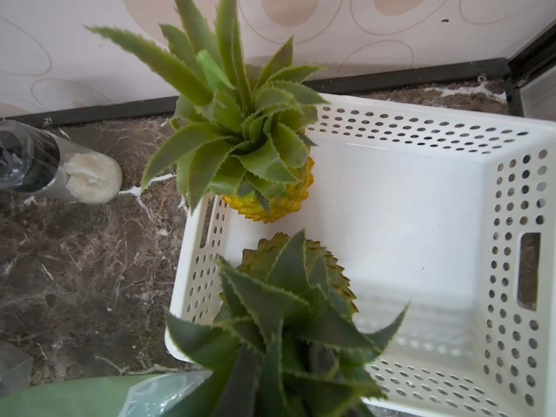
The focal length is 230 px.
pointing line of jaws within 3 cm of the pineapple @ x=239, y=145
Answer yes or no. No.
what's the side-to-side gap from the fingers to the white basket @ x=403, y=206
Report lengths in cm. Right: 14.4 cm.
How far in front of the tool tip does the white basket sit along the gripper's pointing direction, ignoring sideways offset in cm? 19.8 cm.
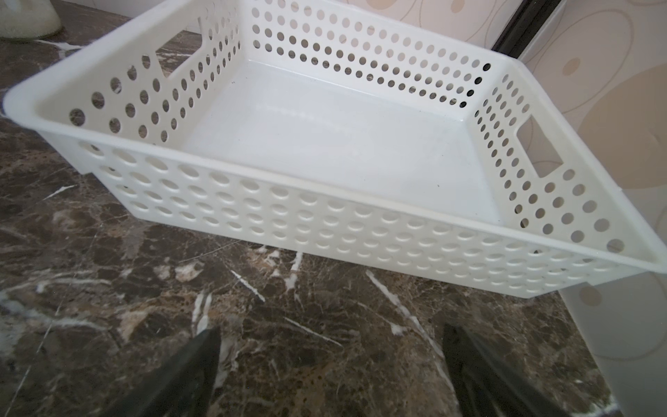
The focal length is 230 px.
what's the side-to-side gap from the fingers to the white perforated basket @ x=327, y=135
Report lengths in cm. Left: 0.7 cm.
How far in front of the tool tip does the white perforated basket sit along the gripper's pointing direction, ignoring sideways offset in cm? 19.4 cm.
